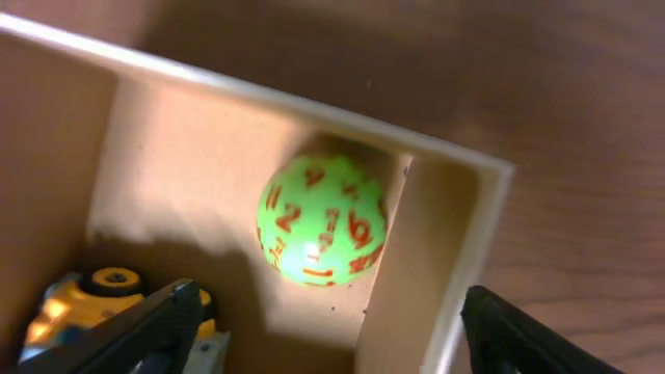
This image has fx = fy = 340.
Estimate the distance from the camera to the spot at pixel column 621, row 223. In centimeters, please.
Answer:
22.3
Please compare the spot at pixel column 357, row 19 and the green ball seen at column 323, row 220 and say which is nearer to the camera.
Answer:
green ball seen at column 323, row 220
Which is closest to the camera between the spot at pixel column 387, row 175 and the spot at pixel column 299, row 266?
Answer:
spot at pixel column 299, row 266
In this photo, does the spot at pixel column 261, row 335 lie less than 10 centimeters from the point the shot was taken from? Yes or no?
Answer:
No
